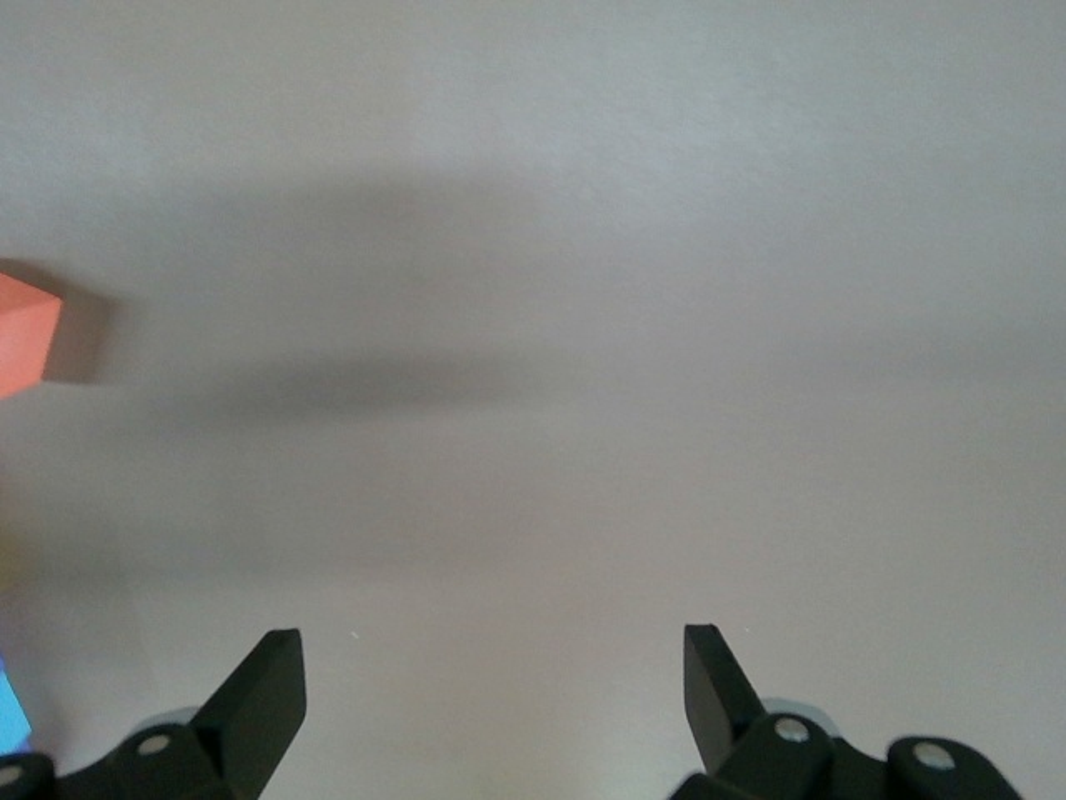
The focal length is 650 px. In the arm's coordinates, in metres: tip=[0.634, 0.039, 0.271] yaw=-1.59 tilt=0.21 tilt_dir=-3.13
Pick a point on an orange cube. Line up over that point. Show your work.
Orange cube: at (27, 309)
Going straight down, the gripper lands at: (513, 358)
Gap right in the picture: about -0.286 m
Gap up in the picture: about 0.042 m
Picture right, in the arm's axes = (cos(yaw), sin(yaw)) = (cos(-1.59), sin(-1.59)) = (-0.019, -1.000)
Picture up, in the arm's axes = (-sin(yaw), cos(yaw)) = (1.000, -0.019)
Move = gap right * picture right + gap up * picture up = -0.286 * (-0.019, -1.000) + 0.042 * (1.000, -0.019) = (0.047, 0.285) m
New position = tip + move = (0.634, 0.039) + (0.047, 0.285) = (0.681, 0.324) m
Length of the move = sqrt(0.047^2 + 0.285^2) = 0.289 m
Lined up before moving (within 0.02 m)? 0.289 >= 0.02, so no
